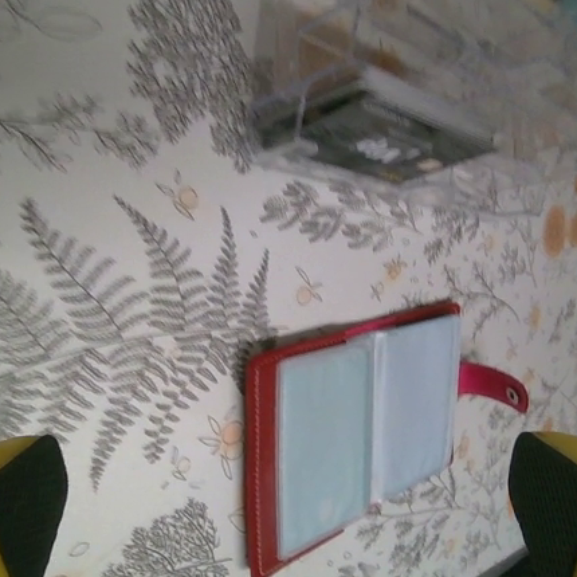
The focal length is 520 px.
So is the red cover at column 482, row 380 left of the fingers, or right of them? Right.
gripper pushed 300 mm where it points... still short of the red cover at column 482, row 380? No.
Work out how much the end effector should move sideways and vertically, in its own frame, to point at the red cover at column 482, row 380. Right by 124 mm / down by 132 mm.
